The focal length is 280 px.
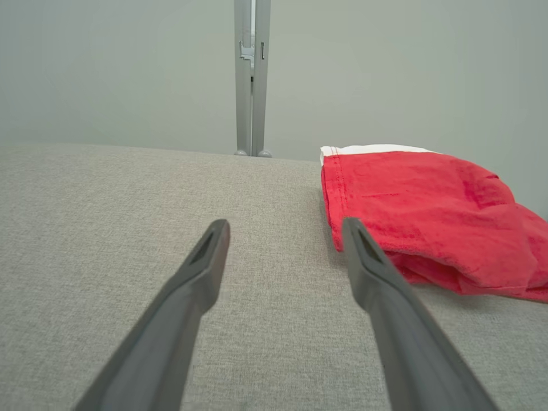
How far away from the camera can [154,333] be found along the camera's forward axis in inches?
2.51

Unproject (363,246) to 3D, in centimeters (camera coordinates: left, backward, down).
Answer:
(-3.0, -9.2, 1.4)

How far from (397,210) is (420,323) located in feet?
0.60

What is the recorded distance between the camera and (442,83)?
25.98 inches

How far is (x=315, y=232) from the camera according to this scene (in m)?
0.28

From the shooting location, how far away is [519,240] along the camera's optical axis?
20.5 cm

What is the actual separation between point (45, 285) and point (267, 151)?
626 millimetres

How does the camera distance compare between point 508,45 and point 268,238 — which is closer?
point 268,238

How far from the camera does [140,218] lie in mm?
282

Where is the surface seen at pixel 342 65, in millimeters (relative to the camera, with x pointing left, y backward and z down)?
(-160, -652, -326)

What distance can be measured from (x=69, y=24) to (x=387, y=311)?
86.5cm

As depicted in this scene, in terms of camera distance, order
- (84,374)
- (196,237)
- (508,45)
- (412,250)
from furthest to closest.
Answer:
(508,45), (196,237), (412,250), (84,374)

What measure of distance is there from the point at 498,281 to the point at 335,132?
1.943ft

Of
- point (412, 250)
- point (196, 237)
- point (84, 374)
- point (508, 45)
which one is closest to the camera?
point (84, 374)

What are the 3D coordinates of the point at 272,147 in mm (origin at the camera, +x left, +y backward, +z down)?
(2, -772, -157)

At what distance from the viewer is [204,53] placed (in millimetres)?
650

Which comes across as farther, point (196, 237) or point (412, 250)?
point (196, 237)

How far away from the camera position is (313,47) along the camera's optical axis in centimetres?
63.6

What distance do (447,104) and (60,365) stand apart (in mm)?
836

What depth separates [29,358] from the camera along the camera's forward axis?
0.557 feet

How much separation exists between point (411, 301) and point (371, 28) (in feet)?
2.30

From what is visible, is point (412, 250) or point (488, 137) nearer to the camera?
point (412, 250)

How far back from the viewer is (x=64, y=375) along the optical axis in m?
0.17
